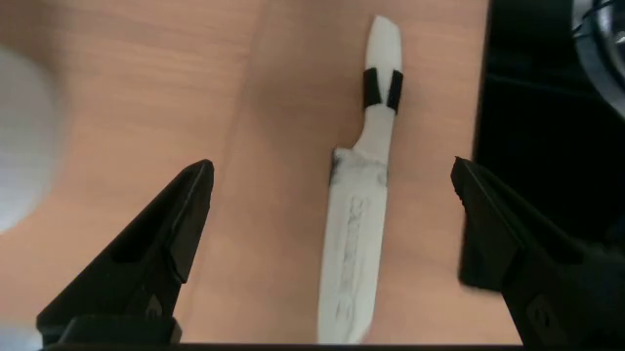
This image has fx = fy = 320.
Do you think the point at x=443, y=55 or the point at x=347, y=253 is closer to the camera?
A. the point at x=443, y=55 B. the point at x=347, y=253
B
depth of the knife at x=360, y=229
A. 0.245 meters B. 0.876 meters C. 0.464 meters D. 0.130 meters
A
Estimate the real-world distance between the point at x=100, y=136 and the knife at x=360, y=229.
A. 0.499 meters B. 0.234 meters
B
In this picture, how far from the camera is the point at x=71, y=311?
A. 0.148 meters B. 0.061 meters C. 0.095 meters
B
